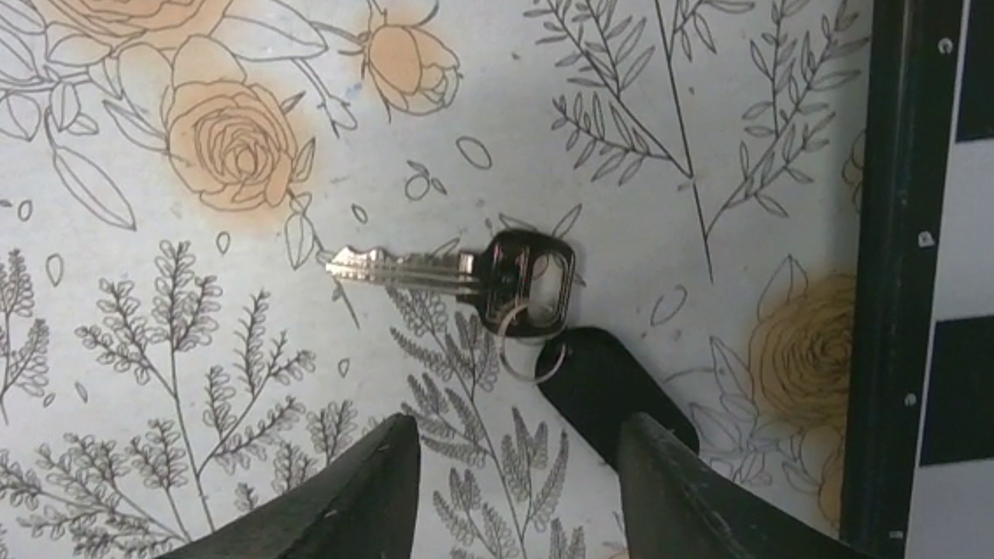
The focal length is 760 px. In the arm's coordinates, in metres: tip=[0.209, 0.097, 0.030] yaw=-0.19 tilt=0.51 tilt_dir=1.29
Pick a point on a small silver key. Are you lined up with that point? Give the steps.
Small silver key: at (484, 279)
Going straight down, the gripper lands at: (511, 370)
Gap right in the picture ≈ -0.005 m
Gap up in the picture ≈ 0.022 m
Picture right, in the arm's axes = (cos(yaw), sin(yaw)) = (cos(-0.19), sin(-0.19)) = (0.982, -0.189)
Picture up, in the arm's axes = (-sin(yaw), cos(yaw)) = (0.189, 0.982)
Move = gap right * picture right + gap up * picture up = -0.005 * (0.982, -0.189) + 0.022 * (0.189, 0.982) = (-0.001, 0.023) m
New position = tip + move = (0.209, 0.097) + (-0.001, 0.023) = (0.208, 0.120) m
Length of the move = sqrt((-0.001)^2 + 0.023^2) = 0.023 m
Lined up (within 0.02 m)? 0.023 >= 0.02, so no
